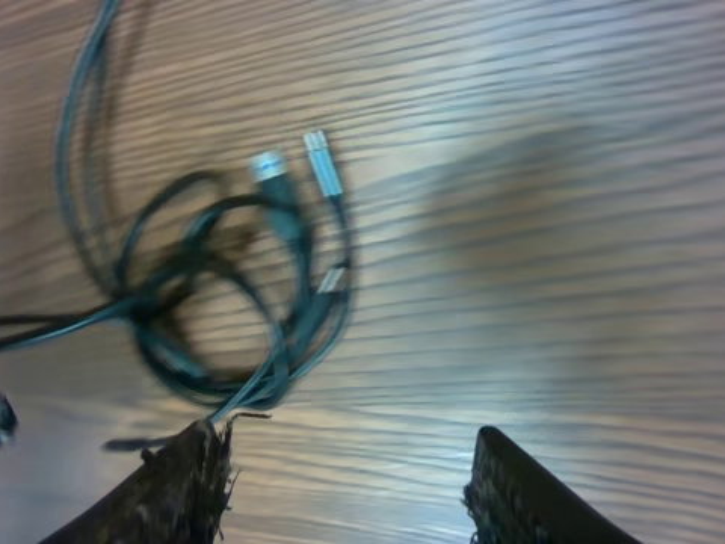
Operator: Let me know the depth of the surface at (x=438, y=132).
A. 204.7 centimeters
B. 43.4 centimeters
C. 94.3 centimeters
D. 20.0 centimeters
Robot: D
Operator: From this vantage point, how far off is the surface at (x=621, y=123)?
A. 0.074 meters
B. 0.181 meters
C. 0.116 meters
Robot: B
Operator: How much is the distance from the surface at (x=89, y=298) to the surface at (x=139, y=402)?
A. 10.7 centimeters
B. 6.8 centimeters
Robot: B
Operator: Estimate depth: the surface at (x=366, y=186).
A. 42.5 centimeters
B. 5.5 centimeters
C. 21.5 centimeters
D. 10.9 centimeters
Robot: C
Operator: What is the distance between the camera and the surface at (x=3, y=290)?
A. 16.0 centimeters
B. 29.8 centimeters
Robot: B
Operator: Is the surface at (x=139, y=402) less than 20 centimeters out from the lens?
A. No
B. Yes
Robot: A
